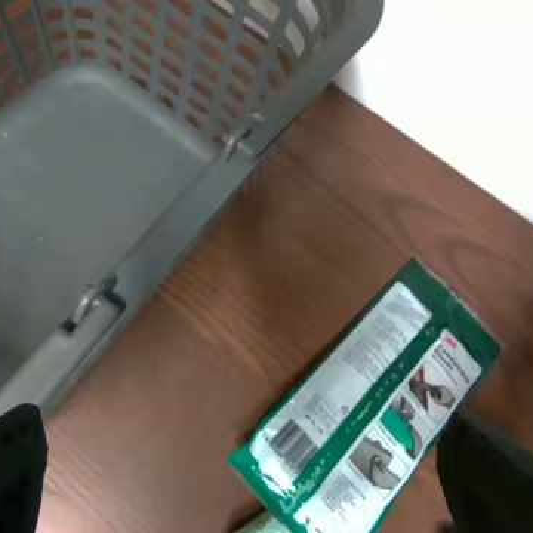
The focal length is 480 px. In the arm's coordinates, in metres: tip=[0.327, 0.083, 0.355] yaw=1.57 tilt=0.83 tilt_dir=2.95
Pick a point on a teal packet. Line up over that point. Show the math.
Teal packet: pixel (330, 456)
Where the gripper would land: (160, 442)
Offset right in the image ~ 0.149 m
Offset up in the image ~ -0.010 m
Image right, in the arm's axes = (cos(yaw), sin(yaw)) = (cos(1.57), sin(1.57)) = (0.001, 1.000)
Image up, in the arm's axes = (-sin(yaw), cos(yaw)) = (-1.000, 0.001)
Move = offset right * image right + offset up * image up = 0.149 * (0.001, 1.000) + (-0.010) * (-1.000, 0.001) = (0.010, 0.149) m
Target = tip + move = (0.327, 0.083) + (0.010, 0.149) = (0.337, 0.232) m
Distance to move = sqrt(0.010**2 + 0.149**2) = 0.149 m
Lined up to begin with (within 0.02 m)? 0.149 >= 0.02, so no
